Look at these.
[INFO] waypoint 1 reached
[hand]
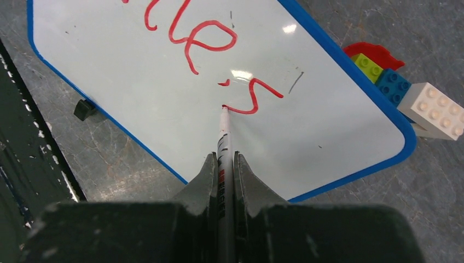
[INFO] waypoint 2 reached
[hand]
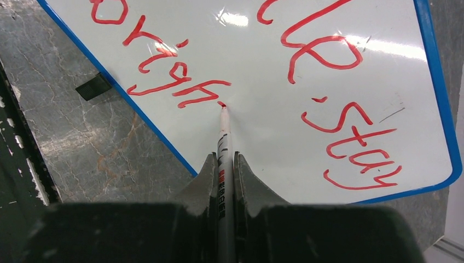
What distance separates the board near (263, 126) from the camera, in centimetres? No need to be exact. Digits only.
19
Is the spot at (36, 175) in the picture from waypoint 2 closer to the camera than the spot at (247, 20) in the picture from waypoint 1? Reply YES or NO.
NO.
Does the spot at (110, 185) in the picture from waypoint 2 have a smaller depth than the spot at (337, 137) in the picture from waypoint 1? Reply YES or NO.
NO.
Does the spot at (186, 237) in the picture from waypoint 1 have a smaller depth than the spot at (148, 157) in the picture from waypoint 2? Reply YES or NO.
YES.
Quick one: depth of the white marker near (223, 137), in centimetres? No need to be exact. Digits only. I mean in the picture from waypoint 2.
16
